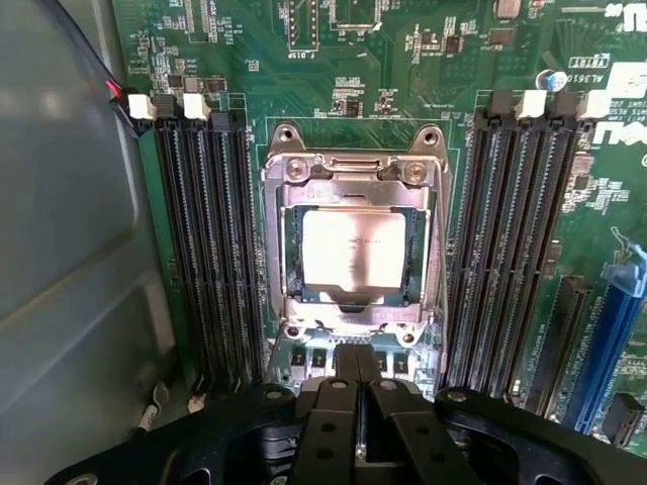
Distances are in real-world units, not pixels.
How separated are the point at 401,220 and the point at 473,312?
58 millimetres

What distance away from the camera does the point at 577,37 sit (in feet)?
0.445

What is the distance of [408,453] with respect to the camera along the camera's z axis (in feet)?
0.248

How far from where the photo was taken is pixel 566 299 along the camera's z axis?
17.2 cm

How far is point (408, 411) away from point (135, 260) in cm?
13.5

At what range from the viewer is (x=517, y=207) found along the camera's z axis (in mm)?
159

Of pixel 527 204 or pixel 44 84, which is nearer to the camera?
pixel 44 84

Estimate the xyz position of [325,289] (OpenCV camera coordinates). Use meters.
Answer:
(0.001, 0.019, 0.179)

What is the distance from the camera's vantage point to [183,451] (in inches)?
3.16

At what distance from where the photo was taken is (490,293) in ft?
0.579

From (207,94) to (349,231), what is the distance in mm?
79

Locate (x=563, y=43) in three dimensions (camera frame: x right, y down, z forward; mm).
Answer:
(84, -71, 137)

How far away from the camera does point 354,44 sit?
144mm

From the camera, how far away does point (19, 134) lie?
11.2 centimetres

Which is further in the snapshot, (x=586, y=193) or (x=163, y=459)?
(x=586, y=193)

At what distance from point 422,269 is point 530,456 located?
0.096m

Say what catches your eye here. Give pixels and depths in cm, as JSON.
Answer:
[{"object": "socket", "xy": [354, 172], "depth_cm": 15.8}, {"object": "motherboard", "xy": [404, 81], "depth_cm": 14.7}, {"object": "cpu", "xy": [354, 251], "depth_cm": 17.0}]
